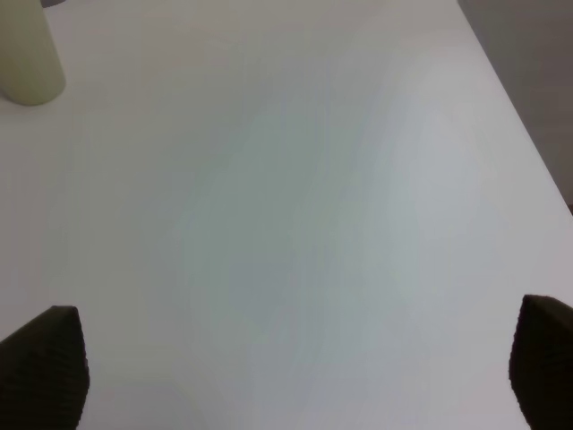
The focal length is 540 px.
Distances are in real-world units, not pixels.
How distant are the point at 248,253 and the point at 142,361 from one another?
0.11 metres

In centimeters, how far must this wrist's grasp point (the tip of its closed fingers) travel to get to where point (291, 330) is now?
26.5

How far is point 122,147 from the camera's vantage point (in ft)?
1.58

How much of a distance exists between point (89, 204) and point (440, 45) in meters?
0.41

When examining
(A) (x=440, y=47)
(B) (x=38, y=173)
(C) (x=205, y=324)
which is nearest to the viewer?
(C) (x=205, y=324)

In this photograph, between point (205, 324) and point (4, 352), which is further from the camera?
point (205, 324)

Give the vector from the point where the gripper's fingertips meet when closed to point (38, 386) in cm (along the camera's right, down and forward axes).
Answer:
(-4.6, 0.0, -2.3)

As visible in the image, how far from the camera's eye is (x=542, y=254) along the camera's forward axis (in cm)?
43.2

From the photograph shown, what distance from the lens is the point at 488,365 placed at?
372mm

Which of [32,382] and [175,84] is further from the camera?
[175,84]

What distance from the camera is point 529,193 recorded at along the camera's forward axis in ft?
1.55

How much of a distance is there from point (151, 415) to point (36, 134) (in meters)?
0.28

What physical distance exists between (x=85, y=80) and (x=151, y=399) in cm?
33.3

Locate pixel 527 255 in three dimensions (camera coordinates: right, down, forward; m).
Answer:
(0.187, 0.031, 0.431)

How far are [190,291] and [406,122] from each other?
26.6 centimetres

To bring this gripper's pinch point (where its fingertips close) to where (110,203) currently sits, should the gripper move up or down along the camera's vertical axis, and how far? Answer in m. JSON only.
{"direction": "up", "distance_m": 0.040}

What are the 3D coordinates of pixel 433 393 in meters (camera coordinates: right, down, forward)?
(0.094, 0.116, 0.358)

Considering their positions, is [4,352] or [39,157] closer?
[4,352]

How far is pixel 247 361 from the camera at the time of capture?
0.36 m

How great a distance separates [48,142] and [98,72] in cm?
10.4

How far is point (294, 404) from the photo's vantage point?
1.144 ft

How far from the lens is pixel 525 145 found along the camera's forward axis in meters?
0.51

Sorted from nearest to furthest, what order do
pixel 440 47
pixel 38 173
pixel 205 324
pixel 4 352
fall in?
pixel 4 352 → pixel 205 324 → pixel 38 173 → pixel 440 47

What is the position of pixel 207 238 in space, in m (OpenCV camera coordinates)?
(-0.063, 0.018, 0.425)

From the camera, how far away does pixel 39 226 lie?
16.73 inches

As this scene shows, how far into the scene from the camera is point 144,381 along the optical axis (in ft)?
1.16

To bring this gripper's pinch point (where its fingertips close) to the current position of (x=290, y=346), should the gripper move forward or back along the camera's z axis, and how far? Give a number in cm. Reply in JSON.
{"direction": "forward", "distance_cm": 25.3}
